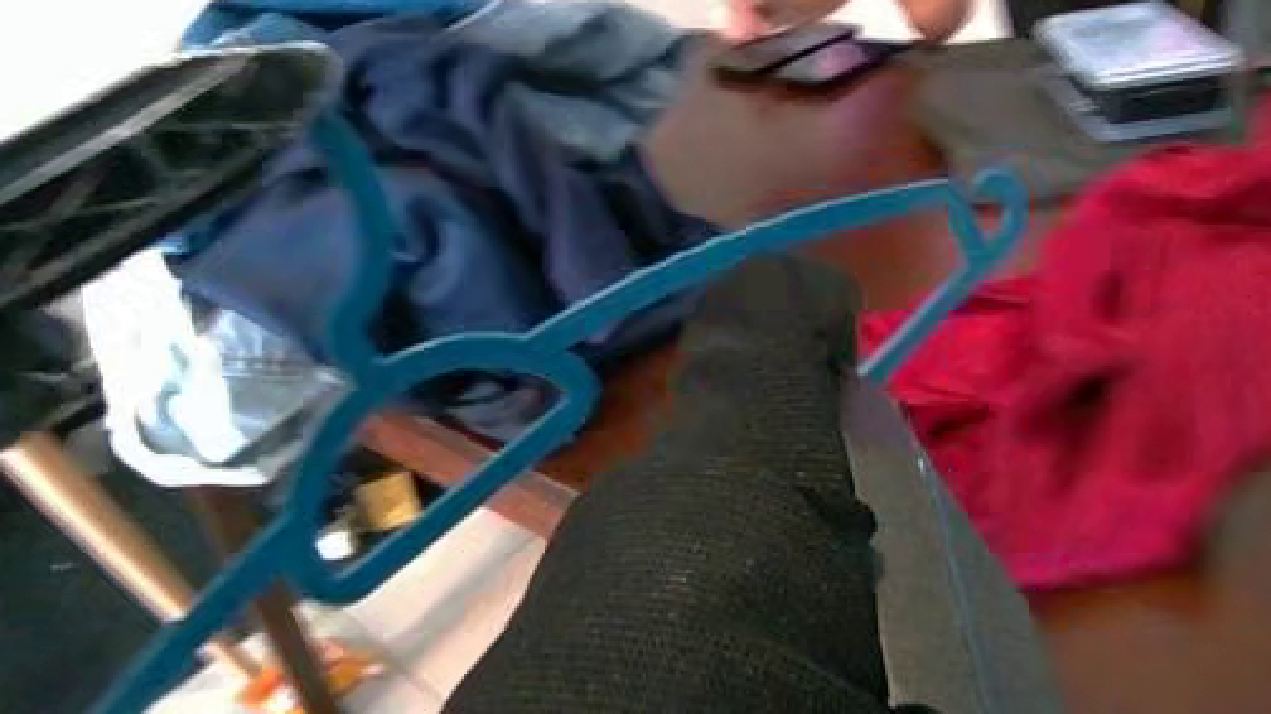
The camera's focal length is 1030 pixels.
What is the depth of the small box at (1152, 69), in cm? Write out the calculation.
Real span ~ 13.5 cm
Opposite edges: (1046, 85), (1241, 57)
Span in the image = sqrt((1241 - 1046)**2 + (85 - 57)**2) = 197 px
Depth = focal length * real span / span in the image = 1030 * 13.5 / 197 = 70.6 cm
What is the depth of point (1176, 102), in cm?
66.3
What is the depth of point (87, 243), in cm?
18.4
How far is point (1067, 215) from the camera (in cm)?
56.1
